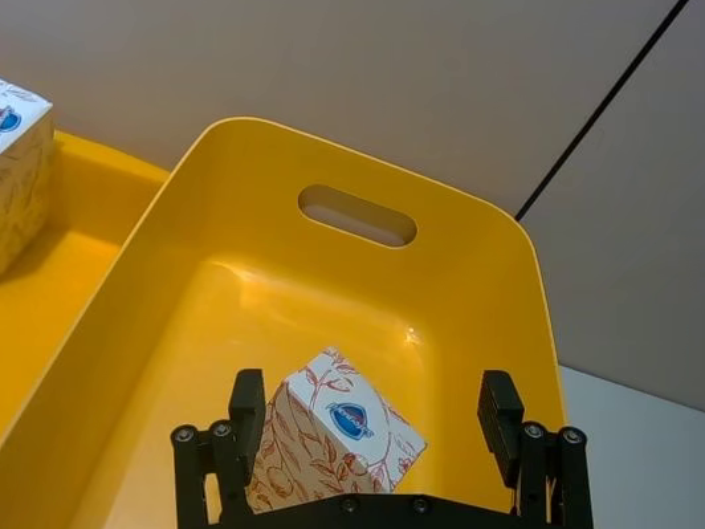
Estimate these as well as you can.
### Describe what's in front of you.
I'm looking down into a yellow plastic bin with a handle slot, and my black gripper fingers are on either side of a small white box with a reddish leafy pattern and a blue logo. Another yellow container is to the left, with a similar box partly in view. Behind them is a plain greyish surface with a dark line running across it.

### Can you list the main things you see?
Yellow bins, patterned boxes, black gripper fingers

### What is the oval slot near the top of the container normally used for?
It's normally used as a handhold for lifting and carrying the container.

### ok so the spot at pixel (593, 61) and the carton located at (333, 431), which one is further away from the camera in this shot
spot at pixel (593, 61)

